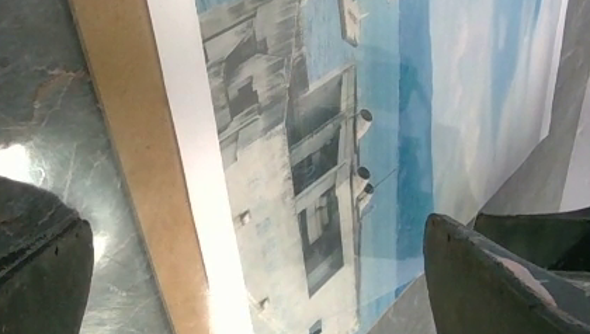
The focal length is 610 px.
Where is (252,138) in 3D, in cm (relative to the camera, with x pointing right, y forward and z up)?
(-1.4, 18.9, 0.9)

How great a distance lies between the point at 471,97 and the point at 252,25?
6.58 inches

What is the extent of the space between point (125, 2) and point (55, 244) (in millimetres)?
58

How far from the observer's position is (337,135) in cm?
22.5

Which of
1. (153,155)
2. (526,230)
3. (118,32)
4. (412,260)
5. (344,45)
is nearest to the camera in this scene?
(118,32)

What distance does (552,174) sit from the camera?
1.641 ft

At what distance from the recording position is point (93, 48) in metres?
0.137

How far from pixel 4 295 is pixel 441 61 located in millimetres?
215

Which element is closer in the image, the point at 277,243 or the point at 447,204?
the point at 277,243

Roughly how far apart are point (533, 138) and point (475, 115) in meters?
0.110

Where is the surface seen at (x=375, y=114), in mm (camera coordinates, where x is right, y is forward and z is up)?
(31, 240, 21)

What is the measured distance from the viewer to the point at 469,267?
11.7 centimetres

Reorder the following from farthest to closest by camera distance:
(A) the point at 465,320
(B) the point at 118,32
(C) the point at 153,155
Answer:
(C) the point at 153,155 → (B) the point at 118,32 → (A) the point at 465,320

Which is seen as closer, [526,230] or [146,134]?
[146,134]

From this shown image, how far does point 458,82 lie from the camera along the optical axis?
28.8cm

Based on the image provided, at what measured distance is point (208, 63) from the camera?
0.539 feet

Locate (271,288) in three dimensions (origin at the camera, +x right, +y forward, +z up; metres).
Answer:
(-0.009, 0.225, -0.045)

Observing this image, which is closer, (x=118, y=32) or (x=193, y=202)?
(x=118, y=32)

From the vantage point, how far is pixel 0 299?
0.095 m

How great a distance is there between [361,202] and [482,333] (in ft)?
0.479

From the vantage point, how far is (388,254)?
11.52 inches

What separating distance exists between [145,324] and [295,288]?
0.233 ft

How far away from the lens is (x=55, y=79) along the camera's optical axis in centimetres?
13.3
